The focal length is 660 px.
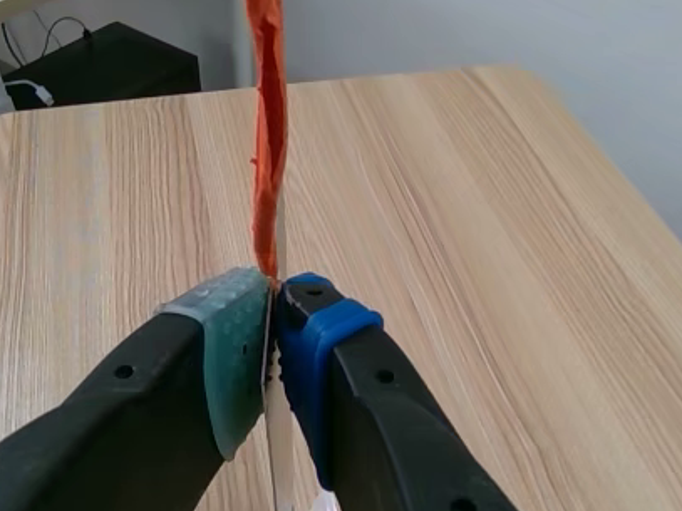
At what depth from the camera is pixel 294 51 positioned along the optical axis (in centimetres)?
122.7

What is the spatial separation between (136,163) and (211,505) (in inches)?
13.33

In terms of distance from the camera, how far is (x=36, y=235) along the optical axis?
1.770ft

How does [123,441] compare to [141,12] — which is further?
[141,12]

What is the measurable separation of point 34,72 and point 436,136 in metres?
0.842

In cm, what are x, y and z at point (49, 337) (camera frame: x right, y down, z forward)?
(-21.1, 6.0, 47.0)

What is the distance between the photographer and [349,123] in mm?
667

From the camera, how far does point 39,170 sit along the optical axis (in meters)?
0.595

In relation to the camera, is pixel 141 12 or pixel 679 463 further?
pixel 141 12

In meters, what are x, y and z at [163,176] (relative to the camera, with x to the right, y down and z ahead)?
(-0.161, -0.071, 0.596)

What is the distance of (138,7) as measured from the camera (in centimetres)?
132.4

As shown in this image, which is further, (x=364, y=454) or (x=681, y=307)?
(x=681, y=307)

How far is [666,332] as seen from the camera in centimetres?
50.2

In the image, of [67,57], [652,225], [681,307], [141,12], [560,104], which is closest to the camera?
[681,307]

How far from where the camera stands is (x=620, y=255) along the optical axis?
0.558m

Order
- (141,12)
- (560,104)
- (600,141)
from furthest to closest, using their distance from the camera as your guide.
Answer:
1. (141,12)
2. (600,141)
3. (560,104)

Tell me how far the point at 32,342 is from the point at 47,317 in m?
0.024

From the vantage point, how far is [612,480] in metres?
0.416

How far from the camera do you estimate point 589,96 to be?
34.71 inches

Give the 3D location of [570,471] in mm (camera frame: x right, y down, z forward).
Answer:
(149, 140, 419)

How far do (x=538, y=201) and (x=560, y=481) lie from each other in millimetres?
272

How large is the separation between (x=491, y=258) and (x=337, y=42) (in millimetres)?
703

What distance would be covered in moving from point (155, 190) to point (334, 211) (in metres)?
0.161
